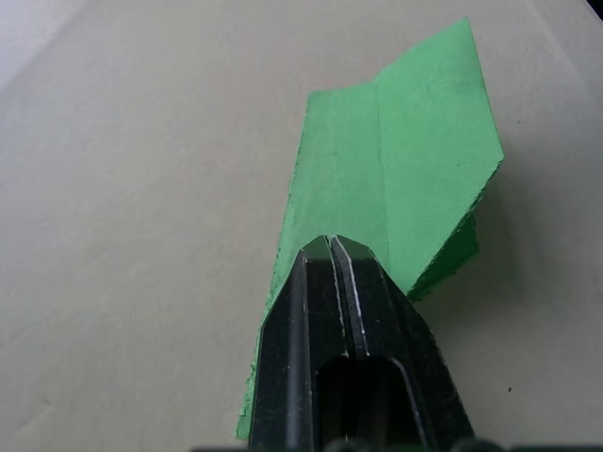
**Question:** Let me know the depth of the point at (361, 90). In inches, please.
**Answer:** 5.8

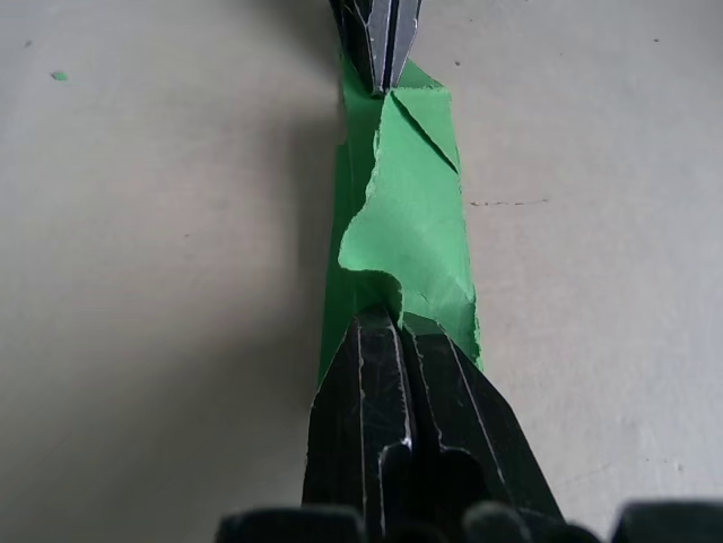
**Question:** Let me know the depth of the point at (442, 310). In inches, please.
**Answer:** 4.2

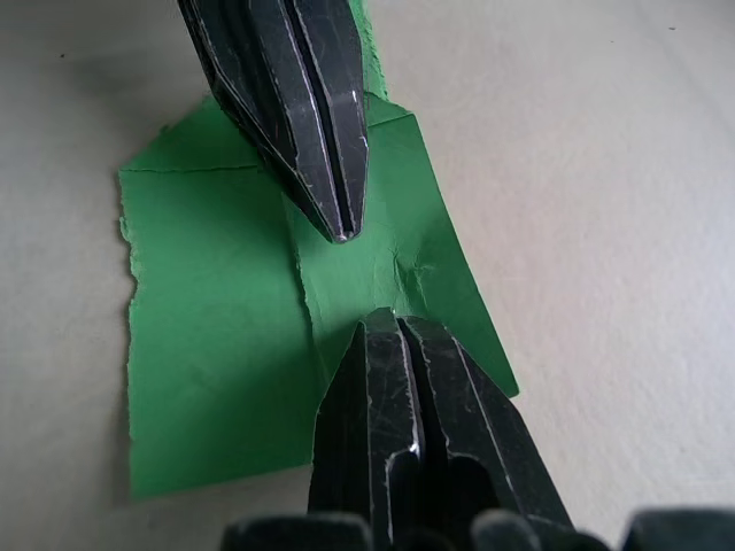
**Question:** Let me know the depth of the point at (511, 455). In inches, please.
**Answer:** 2.4

